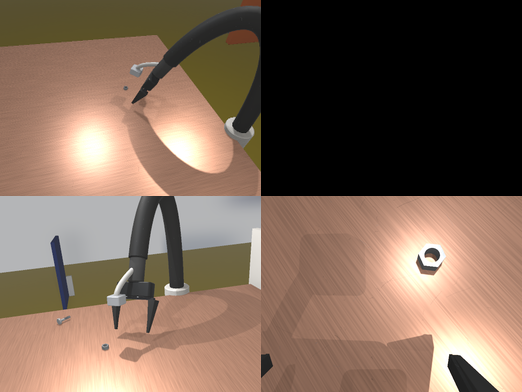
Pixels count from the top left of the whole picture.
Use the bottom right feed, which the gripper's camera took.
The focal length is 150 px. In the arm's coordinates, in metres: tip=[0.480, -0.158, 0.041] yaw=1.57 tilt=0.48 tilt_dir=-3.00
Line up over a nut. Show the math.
Nut: pixel (434, 251)
Going straight down, the gripper lands at: (370, 349)
Offset right in the image ≈ 0.045 m
Offset up in the image ≈ 0.068 m
Image right, in the arm's axes = (cos(yaw), sin(yaw)) = (cos(1.57), sin(1.57)) = (0.001, 1.000)
Image up, in the arm's axes = (-sin(yaw), cos(yaw)) = (-1.000, 0.001)
Move = offset right * image right + offset up * image up = 0.045 * (0.001, 1.000) + 0.068 * (-1.000, 0.001) = (-0.068, 0.045) m
Target = tip + move = (0.480, -0.158) + (-0.068, 0.045) = (0.412, -0.113) m
Length of the move = sqrt((-0.068)^2 + 0.045^2) = 0.082 m
Lined up to begin with (within 0.02 m)? 0.082 >= 0.02, so no
